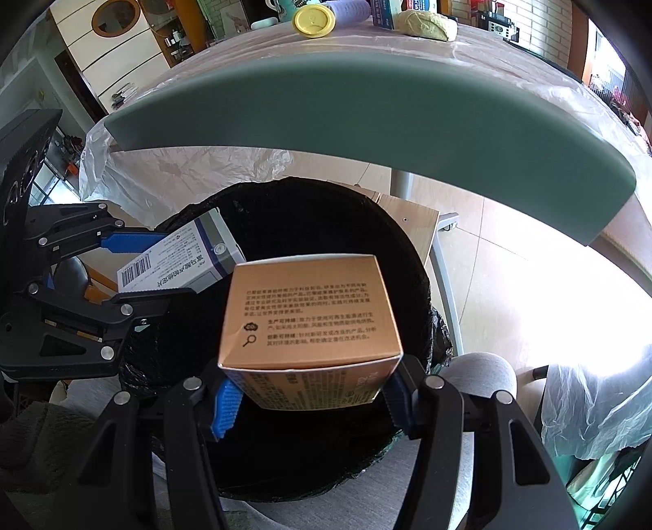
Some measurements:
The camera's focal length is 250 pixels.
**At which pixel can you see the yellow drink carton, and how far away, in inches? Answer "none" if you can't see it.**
none

**Say whether pixel (x=276, y=224) sits closer to the lens than pixel (x=493, y=401) does. (Y/N)**
N.

**Find the distance between pixel (x=223, y=390) and the camera. Answer in inches.**
2.9

**Where in the image do you see an orange-brown carton, and how far from the camera (in inches)? Answer "none" if you can't see it.**
(x=306, y=314), 3.1 inches

